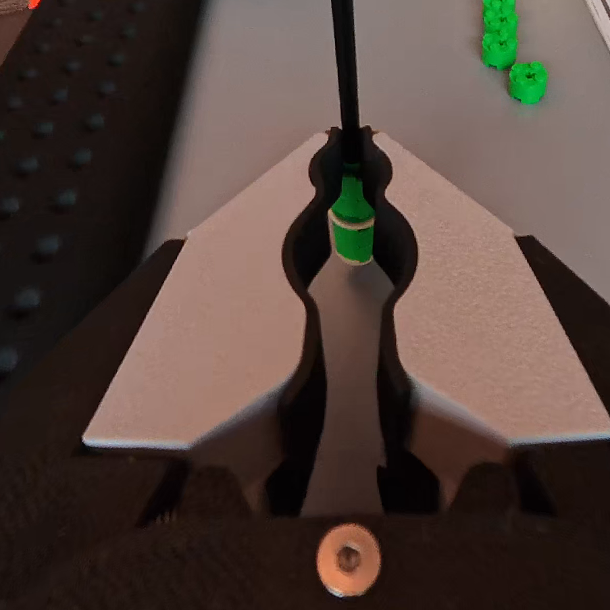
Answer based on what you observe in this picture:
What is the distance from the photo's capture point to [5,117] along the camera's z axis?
0.825 ft

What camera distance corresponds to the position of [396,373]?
0.247 feet

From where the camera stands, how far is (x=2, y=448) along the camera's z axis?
0.073 metres

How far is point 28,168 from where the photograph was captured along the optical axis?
0.769 ft

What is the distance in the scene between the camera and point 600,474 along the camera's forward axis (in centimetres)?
6.4

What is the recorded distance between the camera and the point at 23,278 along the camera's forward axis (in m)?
0.203

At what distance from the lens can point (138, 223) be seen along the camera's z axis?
8.74 inches

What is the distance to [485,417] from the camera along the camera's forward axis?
6.9cm

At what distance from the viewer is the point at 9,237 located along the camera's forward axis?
214 mm
